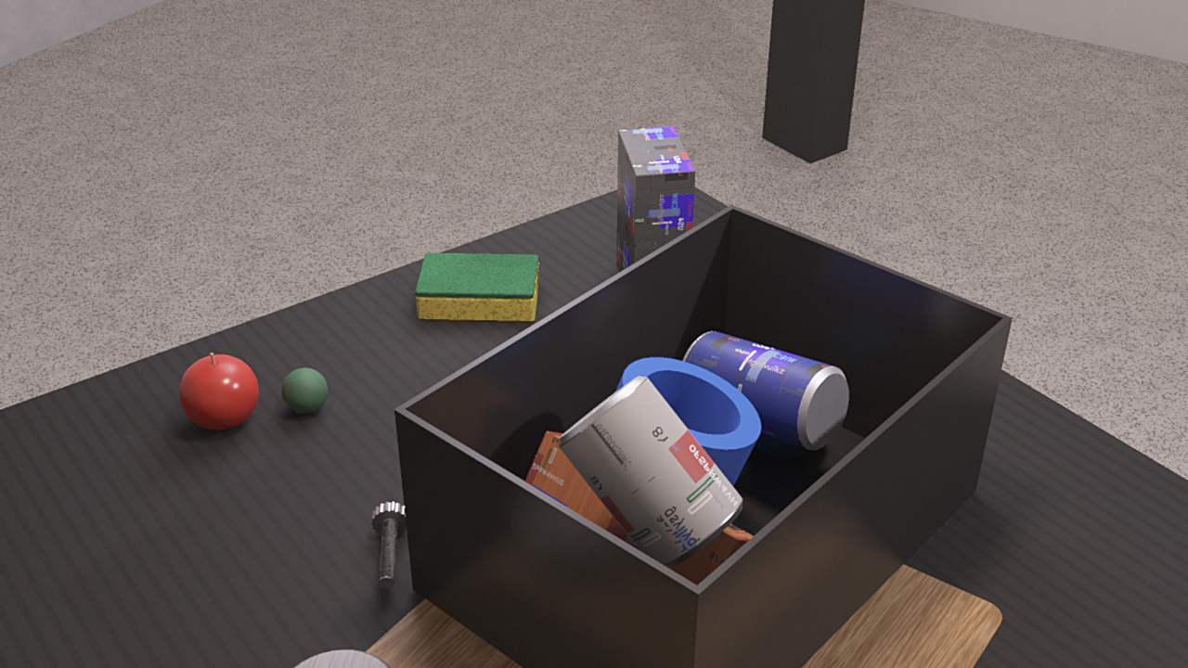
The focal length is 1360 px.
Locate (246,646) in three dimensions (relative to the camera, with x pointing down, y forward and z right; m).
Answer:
(0.223, 0.968, -0.248)

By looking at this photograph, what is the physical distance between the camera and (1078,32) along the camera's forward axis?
4125mm

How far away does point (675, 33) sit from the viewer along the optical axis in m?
4.18

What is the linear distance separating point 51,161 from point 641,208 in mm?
2655

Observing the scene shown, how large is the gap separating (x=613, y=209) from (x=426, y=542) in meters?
0.61

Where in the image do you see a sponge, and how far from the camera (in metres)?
(478,287), 1.301 metres

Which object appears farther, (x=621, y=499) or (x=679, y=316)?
(x=679, y=316)

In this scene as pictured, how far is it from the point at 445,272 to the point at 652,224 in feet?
0.70

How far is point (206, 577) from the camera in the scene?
1.02 meters

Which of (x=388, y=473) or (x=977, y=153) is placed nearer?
(x=388, y=473)

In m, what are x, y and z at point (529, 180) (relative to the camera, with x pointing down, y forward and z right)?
(-0.384, 3.389, -0.161)

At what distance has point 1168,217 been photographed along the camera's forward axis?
10.629 feet

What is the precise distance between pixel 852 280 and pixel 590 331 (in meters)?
0.22

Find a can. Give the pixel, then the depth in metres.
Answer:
(652, 473), 0.857 metres

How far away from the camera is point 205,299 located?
293.8 centimetres

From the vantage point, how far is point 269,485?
1112 millimetres

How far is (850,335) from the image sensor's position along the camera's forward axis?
1.12m

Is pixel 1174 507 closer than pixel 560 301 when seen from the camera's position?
Yes

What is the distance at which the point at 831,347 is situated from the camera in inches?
44.82
